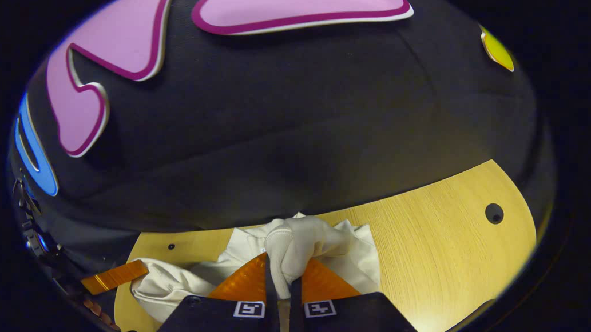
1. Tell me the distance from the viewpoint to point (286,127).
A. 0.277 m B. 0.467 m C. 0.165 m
C. 0.165 m
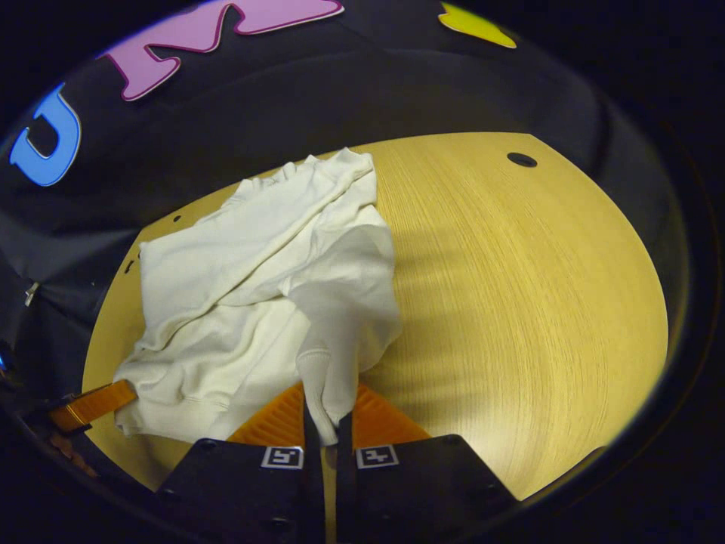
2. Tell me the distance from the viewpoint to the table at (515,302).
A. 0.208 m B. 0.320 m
A. 0.208 m
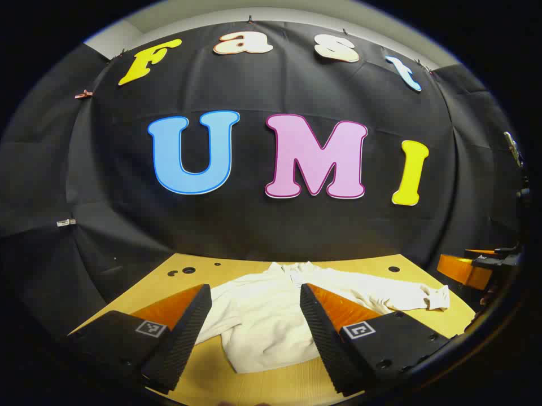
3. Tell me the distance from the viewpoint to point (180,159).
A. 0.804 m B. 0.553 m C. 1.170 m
B. 0.553 m
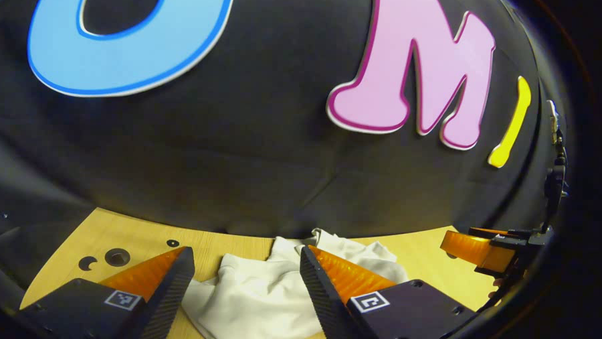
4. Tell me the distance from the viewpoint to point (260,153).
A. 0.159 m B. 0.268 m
B. 0.268 m
